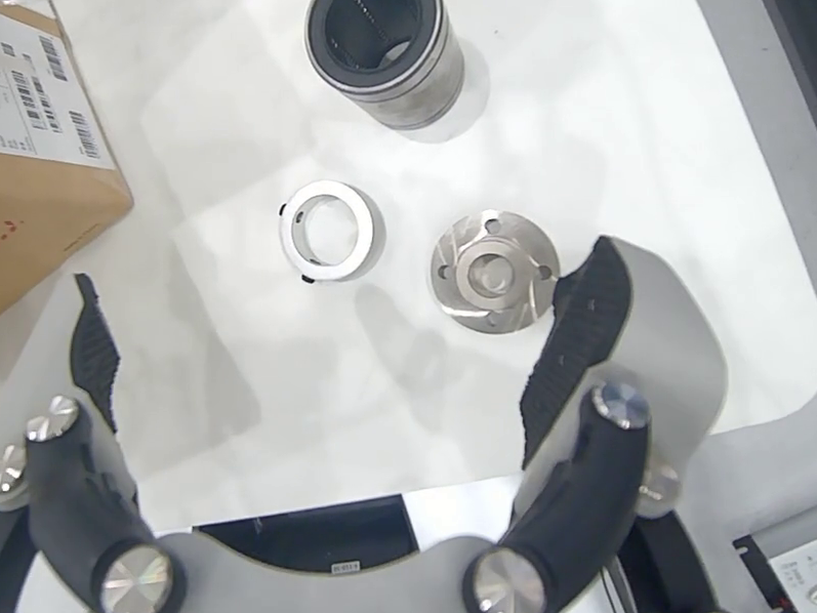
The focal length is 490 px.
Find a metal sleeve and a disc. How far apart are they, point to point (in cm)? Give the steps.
Metal sleeve: pixel (385, 40), depth ≈ 22.7 cm
Disc: pixel (493, 267), depth ≈ 22.6 cm
Difference across the image ≈ 11.8 cm
Depth difference = 22.7 − 22.6 = 0.1 cm
Straight-line distance = √(difference across the image² + depth difference²) = √(11.8² + 0.1²) = 11.8 cm
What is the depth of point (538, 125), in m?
0.215
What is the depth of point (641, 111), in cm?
19.9
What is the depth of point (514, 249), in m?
0.222
